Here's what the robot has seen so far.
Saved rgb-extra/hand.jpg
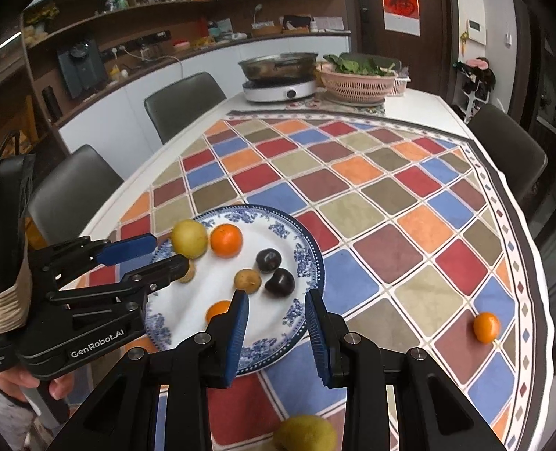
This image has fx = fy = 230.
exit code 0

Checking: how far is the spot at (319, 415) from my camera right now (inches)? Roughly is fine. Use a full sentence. Seen from the camera, the spot at (319, 415) lies at a depth of 6 inches.
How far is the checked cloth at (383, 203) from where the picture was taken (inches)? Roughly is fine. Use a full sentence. The checked cloth at (383, 203) lies at roughly 12 inches from the camera.
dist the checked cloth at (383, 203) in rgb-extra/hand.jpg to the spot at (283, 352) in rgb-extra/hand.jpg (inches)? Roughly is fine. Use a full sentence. The vector from the checked cloth at (383, 203) in rgb-extra/hand.jpg to the spot at (283, 352) in rgb-extra/hand.jpg has a length of 9 inches.
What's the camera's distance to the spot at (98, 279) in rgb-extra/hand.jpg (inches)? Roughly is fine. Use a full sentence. The camera is separated from the spot at (98, 279) in rgb-extra/hand.jpg by 11 inches.
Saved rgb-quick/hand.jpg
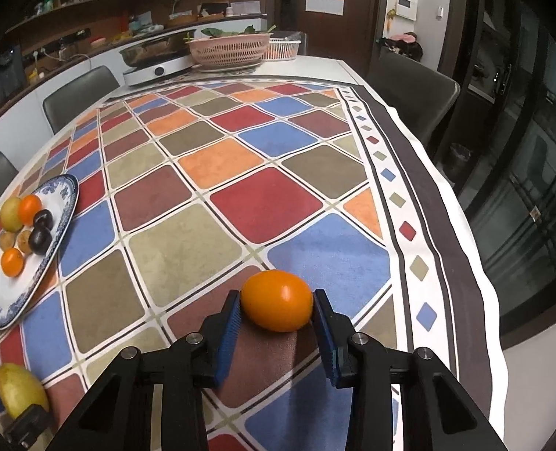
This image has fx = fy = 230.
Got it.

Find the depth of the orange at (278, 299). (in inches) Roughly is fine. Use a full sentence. The z-distance from the camera to the orange at (278, 299) is 4 inches.
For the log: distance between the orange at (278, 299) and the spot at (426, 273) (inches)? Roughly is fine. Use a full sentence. As the crow flies, the orange at (278, 299) to the spot at (426, 273) is 5 inches.
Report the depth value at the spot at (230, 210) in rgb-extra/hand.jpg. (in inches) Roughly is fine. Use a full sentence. The spot at (230, 210) in rgb-extra/hand.jpg appears at a camera distance of 12 inches.
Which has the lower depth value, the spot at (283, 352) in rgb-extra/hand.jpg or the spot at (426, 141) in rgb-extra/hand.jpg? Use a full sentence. Between the spot at (283, 352) in rgb-extra/hand.jpg and the spot at (426, 141) in rgb-extra/hand.jpg, the one closer to the camera is the spot at (283, 352) in rgb-extra/hand.jpg.
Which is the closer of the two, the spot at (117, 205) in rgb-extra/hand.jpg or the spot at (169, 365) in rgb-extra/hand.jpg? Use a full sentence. From the camera's viewpoint, the closer of the spot at (117, 205) in rgb-extra/hand.jpg and the spot at (169, 365) in rgb-extra/hand.jpg is the spot at (169, 365) in rgb-extra/hand.jpg.
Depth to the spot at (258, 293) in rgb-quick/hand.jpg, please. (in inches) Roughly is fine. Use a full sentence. The spot at (258, 293) in rgb-quick/hand.jpg lies at roughly 4 inches from the camera.
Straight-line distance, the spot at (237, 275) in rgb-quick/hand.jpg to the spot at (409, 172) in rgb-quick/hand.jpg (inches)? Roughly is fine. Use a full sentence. A string stretched from the spot at (237, 275) in rgb-quick/hand.jpg to the spot at (409, 172) in rgb-quick/hand.jpg would measure 8 inches.
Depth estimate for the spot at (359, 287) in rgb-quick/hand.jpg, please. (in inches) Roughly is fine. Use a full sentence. The distance between the lens and the spot at (359, 287) in rgb-quick/hand.jpg is 5 inches.
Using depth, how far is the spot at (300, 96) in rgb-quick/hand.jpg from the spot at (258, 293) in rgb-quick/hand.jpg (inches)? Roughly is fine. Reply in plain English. Straight-line distance, the spot at (300, 96) in rgb-quick/hand.jpg to the spot at (258, 293) in rgb-quick/hand.jpg: 14 inches.
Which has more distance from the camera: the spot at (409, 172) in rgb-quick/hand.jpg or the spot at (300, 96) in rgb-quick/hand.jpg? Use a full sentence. Between the spot at (300, 96) in rgb-quick/hand.jpg and the spot at (409, 172) in rgb-quick/hand.jpg, the one lying at greater depth is the spot at (300, 96) in rgb-quick/hand.jpg.
